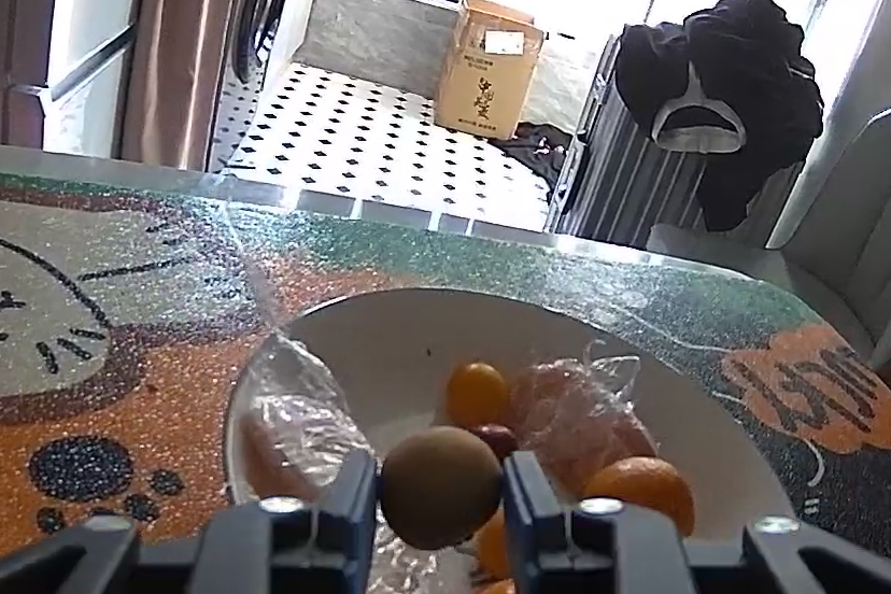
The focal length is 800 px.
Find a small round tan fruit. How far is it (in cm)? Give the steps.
Pixel: (439, 493)
Edge pixels: (439, 427), (439, 548)
Size in pixels = 548 - 427 = 121 px
Actual size: about 2.2 cm
Depth = focal length * actual size / size in pixels = 800 * 2.2 / 121 = 14.5 cm
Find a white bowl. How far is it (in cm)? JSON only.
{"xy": [391, 347], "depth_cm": 31.2}
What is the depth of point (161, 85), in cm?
119.7
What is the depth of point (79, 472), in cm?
24.4
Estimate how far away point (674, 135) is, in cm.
145.6
